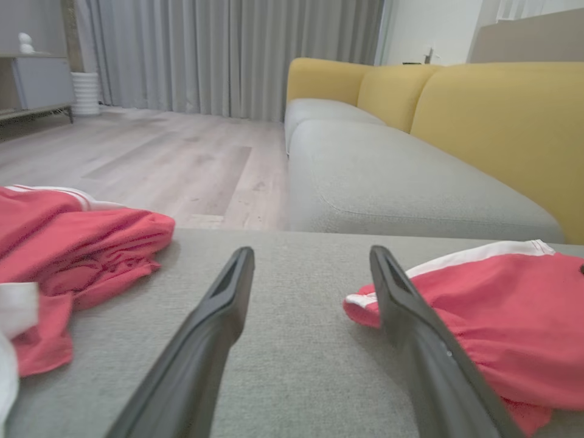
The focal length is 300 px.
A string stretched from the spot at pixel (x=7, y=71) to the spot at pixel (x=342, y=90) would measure 2.3 m.
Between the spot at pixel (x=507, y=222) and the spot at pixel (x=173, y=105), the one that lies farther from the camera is the spot at pixel (x=173, y=105).
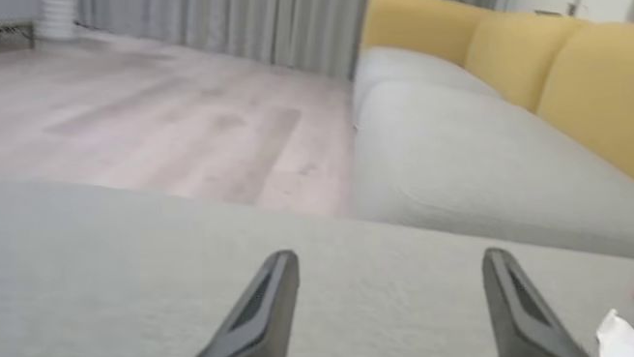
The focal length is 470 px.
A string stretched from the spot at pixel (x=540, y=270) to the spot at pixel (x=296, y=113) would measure 2.1 m.
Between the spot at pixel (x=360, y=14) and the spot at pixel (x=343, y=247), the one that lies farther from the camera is the spot at pixel (x=360, y=14).
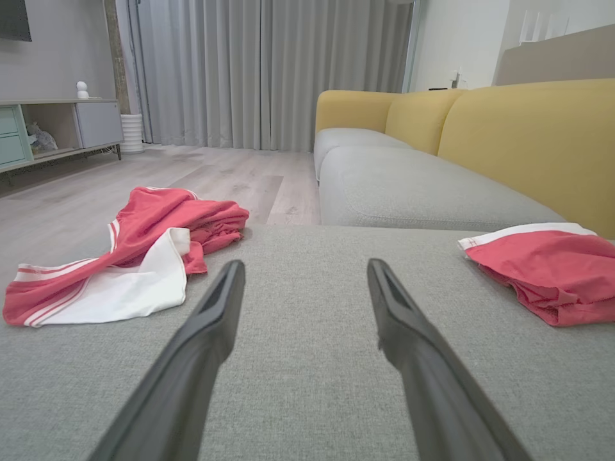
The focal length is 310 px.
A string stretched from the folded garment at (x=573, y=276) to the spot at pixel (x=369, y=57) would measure 3.7 m.
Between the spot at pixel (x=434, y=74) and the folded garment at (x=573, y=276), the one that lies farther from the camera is the spot at pixel (x=434, y=74).
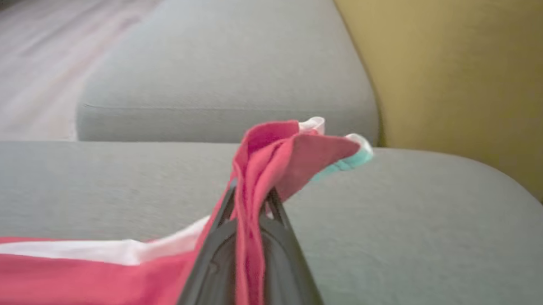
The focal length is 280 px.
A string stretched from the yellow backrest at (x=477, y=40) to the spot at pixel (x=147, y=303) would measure 0.4 m.
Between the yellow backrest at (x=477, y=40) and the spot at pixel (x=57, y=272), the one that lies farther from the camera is the yellow backrest at (x=477, y=40).
